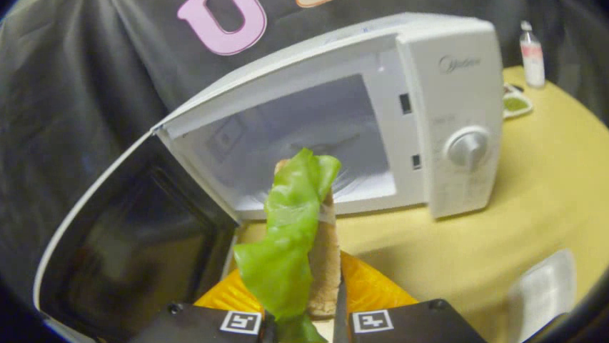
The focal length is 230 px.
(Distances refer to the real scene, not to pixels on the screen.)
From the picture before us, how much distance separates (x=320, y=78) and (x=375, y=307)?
0.196m

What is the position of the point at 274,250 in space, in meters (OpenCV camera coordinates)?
(-0.013, 0.038, 0.093)

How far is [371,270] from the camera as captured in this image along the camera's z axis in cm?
11.1

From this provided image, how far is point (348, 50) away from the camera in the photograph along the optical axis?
0.539 ft

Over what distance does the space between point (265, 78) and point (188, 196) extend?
0.240 metres

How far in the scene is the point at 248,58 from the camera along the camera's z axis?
0.600 m

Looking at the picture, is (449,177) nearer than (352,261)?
No

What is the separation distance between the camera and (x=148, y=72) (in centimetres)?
65.6

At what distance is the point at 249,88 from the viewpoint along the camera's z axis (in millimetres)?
209

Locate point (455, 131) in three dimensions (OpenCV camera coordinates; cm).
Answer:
(13.9, -3.9, 17.7)

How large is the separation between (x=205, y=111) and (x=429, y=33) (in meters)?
0.241

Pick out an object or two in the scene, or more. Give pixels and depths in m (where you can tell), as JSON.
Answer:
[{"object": "white microwave", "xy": [453, 84], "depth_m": 0.143}, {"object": "sandwich", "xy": [325, 249], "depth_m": 0.117}, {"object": "green lettuce leaf", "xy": [288, 227], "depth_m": 0.104}, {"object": "bottle", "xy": [532, 56]}]

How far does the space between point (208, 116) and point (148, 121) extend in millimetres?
650

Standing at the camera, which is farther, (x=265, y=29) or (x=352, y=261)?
(x=265, y=29)

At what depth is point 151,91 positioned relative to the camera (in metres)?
0.650

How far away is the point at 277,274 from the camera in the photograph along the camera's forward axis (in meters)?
0.088

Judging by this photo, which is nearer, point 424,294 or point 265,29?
point 424,294

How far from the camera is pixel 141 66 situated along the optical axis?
61.3 cm
